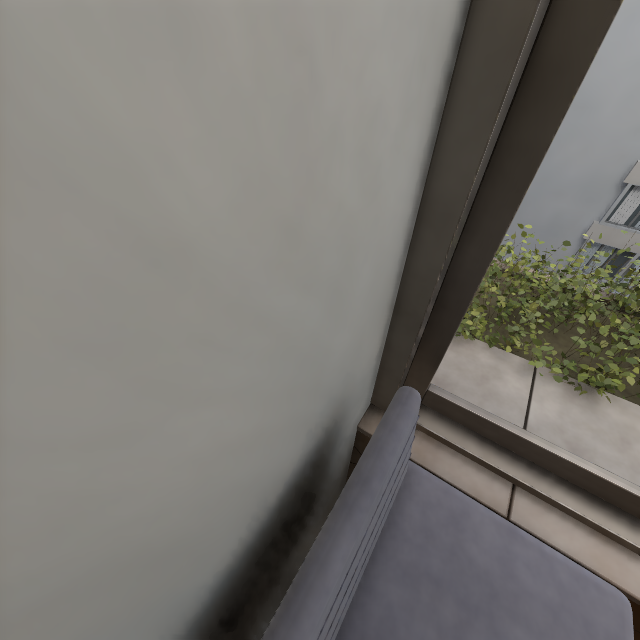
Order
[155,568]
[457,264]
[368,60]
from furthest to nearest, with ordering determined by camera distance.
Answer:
[457,264], [155,568], [368,60]

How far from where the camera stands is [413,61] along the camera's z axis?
0.620ft

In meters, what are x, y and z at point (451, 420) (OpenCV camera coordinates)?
(0.293, 0.224, 0.641)

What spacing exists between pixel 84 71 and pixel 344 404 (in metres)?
0.43

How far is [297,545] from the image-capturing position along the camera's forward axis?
2.074 ft

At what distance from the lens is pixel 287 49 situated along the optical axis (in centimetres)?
10.5

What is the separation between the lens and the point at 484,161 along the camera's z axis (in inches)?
11.74

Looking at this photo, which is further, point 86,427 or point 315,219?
point 315,219

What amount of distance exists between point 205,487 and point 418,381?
522mm

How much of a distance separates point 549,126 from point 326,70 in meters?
0.28

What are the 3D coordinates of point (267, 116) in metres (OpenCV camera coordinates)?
(-0.020, -0.078, 0.110)

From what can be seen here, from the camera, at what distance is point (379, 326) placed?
43.1 centimetres

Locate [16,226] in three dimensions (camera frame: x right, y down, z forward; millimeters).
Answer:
(-68, -21, 65)

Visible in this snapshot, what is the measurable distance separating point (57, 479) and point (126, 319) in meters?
0.06

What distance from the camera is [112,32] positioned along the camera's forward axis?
65 millimetres

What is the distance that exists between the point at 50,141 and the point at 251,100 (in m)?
0.06

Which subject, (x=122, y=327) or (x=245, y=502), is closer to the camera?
(x=122, y=327)

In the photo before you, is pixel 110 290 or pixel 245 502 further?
pixel 245 502

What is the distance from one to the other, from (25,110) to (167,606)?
0.30 m

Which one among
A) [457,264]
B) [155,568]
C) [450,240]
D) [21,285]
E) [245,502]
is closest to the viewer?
[21,285]

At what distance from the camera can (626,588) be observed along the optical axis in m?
0.46

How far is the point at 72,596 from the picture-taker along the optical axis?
4.93 inches

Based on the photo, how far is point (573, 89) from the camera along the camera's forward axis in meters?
0.26
